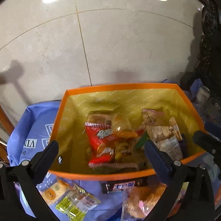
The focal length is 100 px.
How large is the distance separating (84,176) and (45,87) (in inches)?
13.65

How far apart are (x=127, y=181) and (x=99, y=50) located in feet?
1.210

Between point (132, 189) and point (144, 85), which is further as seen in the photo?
point (144, 85)

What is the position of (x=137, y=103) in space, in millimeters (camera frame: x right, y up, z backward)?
(83, 24, -319)

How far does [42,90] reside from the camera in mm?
341

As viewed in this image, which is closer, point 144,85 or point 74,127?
point 144,85

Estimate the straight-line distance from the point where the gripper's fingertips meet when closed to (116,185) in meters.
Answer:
0.142

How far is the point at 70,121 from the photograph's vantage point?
0.266 metres

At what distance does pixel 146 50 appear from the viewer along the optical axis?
31.3cm

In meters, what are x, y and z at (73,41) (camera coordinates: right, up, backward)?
(-0.106, 0.209, -0.249)

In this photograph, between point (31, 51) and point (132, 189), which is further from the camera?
point (31, 51)

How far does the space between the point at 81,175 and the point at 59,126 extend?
0.406 ft

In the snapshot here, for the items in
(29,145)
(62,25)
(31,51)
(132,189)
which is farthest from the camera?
(29,145)

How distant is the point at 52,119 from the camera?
13.60 inches

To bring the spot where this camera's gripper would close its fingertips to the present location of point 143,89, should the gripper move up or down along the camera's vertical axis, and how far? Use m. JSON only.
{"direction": "up", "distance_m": 0.096}

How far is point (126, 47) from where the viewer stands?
0.299m

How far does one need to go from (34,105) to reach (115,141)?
34.8cm

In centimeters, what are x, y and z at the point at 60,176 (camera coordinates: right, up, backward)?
(-12.3, -16.7, -20.0)

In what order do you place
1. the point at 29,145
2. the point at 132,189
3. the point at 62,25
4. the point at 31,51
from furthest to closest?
the point at 29,145, the point at 31,51, the point at 62,25, the point at 132,189

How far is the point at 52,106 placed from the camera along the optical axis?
35.1cm

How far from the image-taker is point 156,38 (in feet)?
0.920

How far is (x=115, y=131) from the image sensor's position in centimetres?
21.0

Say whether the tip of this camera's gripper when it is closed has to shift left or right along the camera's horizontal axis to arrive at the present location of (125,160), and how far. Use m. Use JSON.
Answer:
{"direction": "right", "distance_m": 0.042}

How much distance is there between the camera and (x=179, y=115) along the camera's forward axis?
0.268 meters

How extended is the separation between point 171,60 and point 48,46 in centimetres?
46.6

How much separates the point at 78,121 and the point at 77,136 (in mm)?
52

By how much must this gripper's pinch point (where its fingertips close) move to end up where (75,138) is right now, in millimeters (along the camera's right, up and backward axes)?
(-92, -46, -159)
